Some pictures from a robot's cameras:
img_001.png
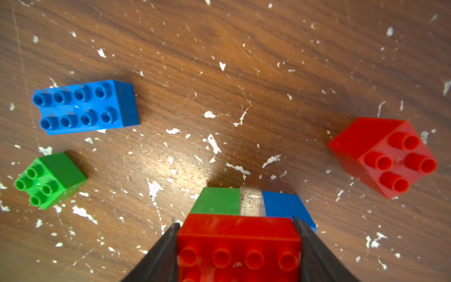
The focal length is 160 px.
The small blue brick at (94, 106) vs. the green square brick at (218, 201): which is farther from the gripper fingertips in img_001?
small blue brick

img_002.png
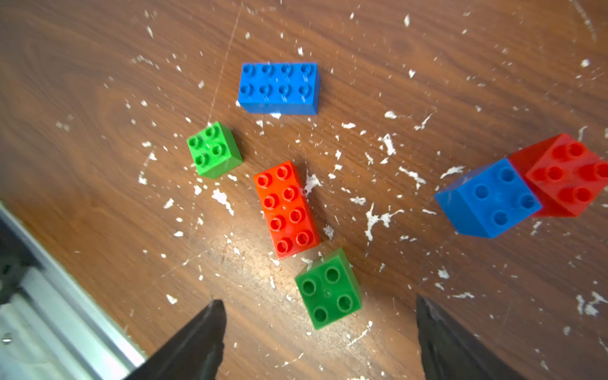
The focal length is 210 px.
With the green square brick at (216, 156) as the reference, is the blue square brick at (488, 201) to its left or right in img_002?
right

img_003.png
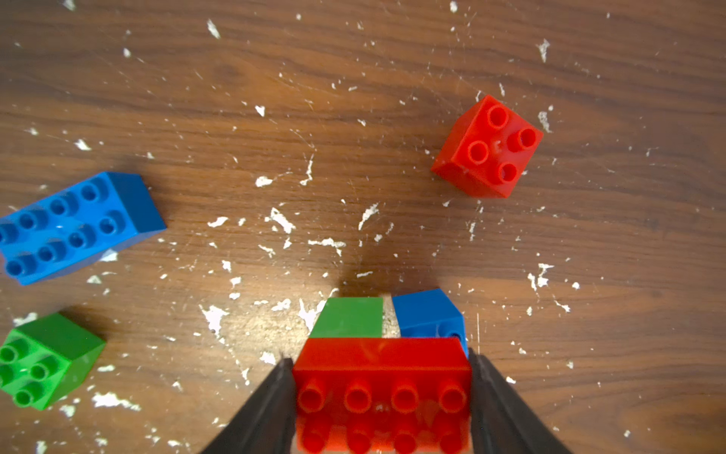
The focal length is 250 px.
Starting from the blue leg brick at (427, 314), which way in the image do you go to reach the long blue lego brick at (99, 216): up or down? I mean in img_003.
up

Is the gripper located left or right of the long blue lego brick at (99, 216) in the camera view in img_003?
right

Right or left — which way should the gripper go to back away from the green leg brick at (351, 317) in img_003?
right

